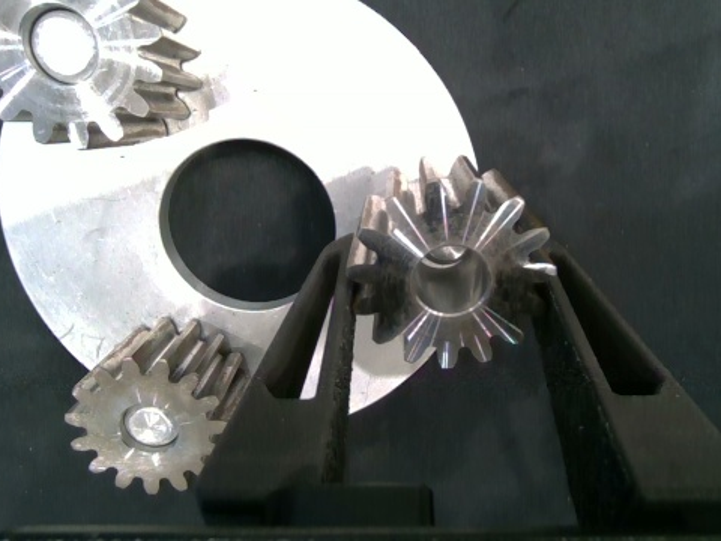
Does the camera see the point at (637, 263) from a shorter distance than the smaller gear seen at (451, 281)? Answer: No
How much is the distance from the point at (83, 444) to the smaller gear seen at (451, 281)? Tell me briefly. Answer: roughly 4 inches
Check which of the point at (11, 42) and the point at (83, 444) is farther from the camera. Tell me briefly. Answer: I'd go with the point at (83, 444).
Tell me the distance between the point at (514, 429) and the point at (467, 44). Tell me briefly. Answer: 5 inches
